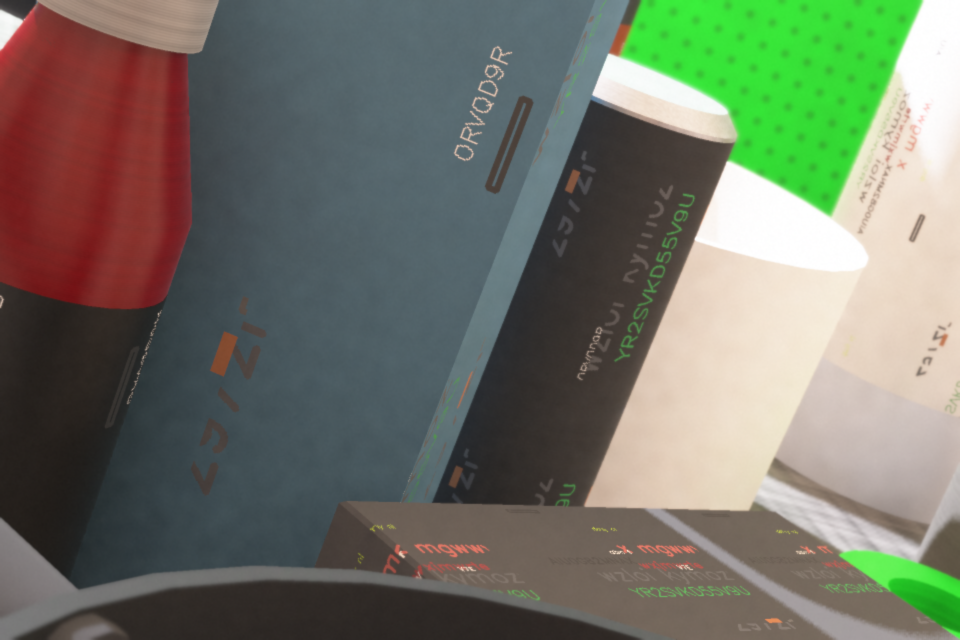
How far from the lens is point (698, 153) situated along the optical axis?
1.414 feet

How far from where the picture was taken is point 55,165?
32.4cm

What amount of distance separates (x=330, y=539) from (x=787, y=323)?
0.220 m

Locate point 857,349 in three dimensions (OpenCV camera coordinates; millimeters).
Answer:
(129, 10, 688)

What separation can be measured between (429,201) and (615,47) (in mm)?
396

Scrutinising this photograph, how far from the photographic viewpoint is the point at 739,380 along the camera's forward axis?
53.4 centimetres

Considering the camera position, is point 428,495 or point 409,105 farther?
point 428,495

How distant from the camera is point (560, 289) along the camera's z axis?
433 millimetres

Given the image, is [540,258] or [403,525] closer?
[403,525]

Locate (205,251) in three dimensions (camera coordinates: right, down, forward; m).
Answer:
(-0.050, -0.013, 0.369)

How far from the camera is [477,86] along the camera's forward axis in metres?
0.353

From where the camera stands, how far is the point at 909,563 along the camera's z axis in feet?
1.913

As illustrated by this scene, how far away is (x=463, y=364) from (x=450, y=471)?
69mm

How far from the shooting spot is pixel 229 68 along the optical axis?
361mm

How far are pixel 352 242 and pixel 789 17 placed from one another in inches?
102.04

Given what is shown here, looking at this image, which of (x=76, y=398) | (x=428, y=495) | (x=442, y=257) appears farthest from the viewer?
(x=428, y=495)

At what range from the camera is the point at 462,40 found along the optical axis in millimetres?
352

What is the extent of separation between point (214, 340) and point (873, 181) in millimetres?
372

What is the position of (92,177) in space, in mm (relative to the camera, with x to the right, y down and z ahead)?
(-62, -23, 325)

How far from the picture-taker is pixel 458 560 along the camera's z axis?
0.340 metres

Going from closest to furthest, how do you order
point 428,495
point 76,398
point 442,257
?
point 76,398, point 442,257, point 428,495

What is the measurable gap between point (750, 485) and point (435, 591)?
13.35 inches
